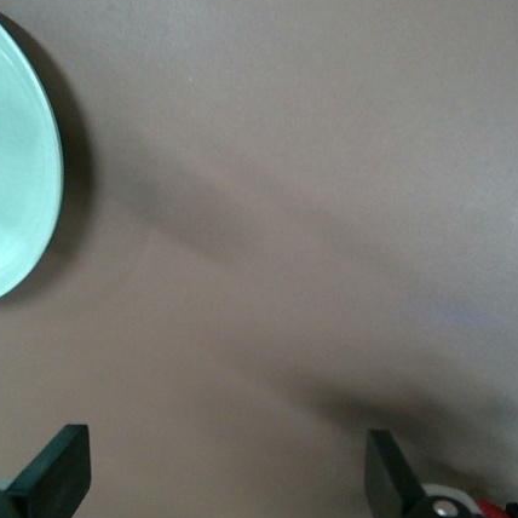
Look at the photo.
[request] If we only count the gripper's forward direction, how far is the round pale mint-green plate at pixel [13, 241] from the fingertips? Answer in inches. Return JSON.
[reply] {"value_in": 6}
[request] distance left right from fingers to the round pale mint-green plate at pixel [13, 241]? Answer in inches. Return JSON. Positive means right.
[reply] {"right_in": -6}
